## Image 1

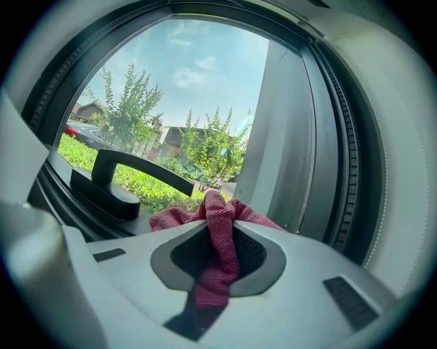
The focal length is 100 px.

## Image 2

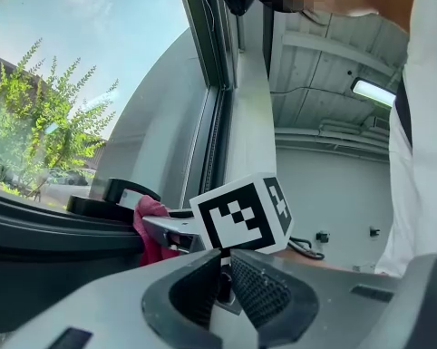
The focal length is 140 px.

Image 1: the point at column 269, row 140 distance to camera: 0.557m
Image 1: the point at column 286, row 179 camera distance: 0.256m
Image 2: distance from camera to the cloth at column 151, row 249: 0.171m
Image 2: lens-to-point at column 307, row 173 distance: 2.099m
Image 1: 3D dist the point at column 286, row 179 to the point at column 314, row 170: 0.092m
